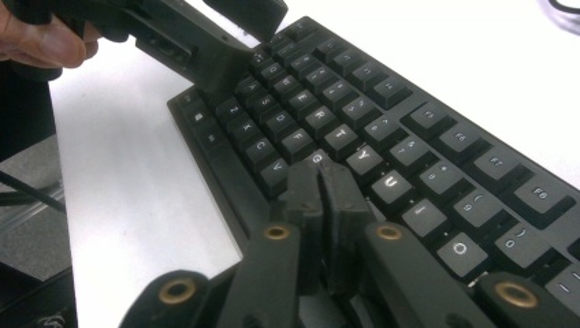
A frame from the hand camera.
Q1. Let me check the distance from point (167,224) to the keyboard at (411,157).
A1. about 14.0 centimetres

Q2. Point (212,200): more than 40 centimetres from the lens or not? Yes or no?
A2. no

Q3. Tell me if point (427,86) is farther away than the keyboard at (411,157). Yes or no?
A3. yes

